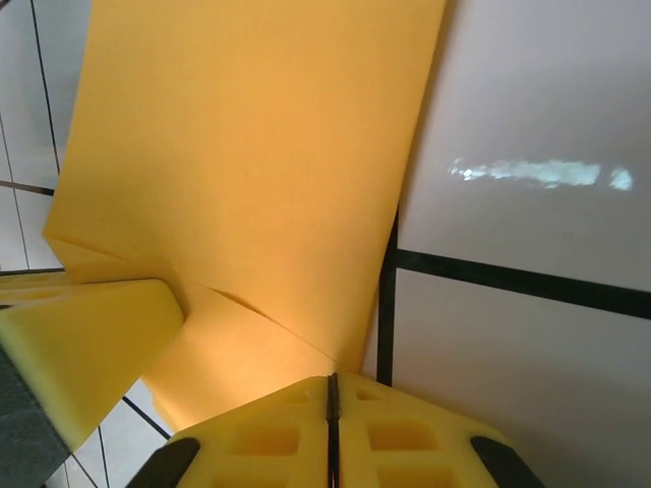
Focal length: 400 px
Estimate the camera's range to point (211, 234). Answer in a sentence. The estimated depth of point (211, 234) from the camera is 0.112 m.
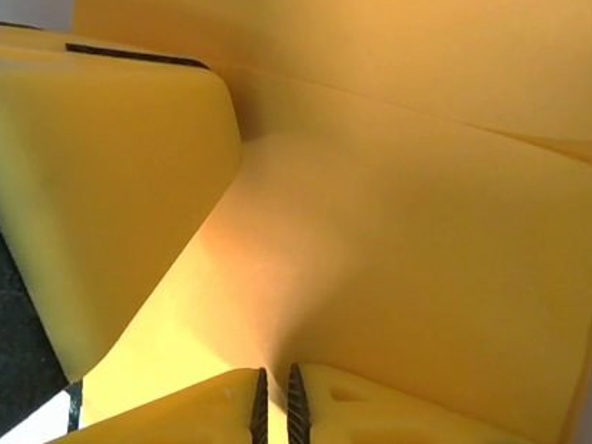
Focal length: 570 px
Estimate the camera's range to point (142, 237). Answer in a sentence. The estimated depth of point (142, 237) from the camera is 0.064 m.
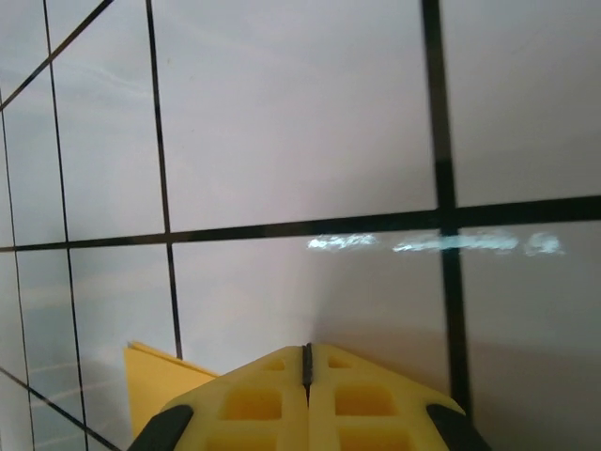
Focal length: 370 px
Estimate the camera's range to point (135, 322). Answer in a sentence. The estimated depth of point (135, 322) from the camera is 0.155 m.
